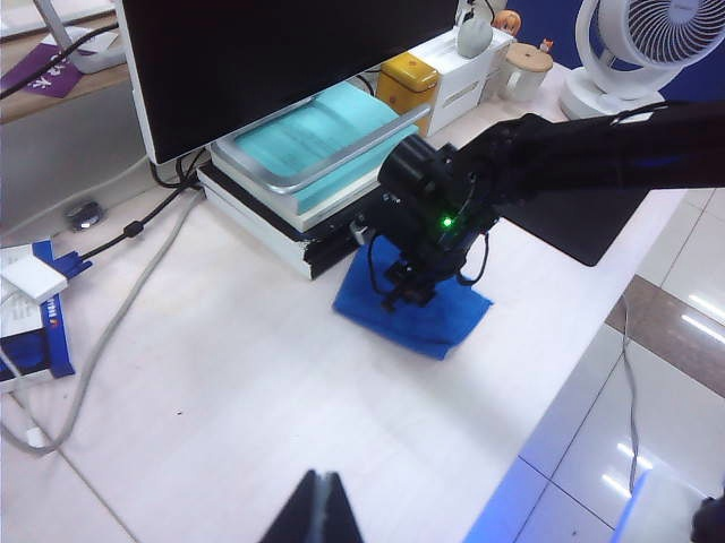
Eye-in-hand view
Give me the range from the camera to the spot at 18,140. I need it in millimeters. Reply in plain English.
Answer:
The z-distance from the camera to the spot at 18,140 is 560 millimeters.
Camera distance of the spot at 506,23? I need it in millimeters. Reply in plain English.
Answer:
The z-distance from the camera to the spot at 506,23 is 981 millimeters.
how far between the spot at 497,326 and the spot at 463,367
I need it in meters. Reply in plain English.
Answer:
The actual distance between the spot at 497,326 and the spot at 463,367 is close to 0.084 meters.
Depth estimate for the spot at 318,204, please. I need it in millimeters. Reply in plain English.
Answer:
From where the picture was taken, the spot at 318,204 is about 660 millimeters away.
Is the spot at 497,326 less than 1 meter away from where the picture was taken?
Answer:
Yes
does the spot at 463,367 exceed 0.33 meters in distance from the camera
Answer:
Yes
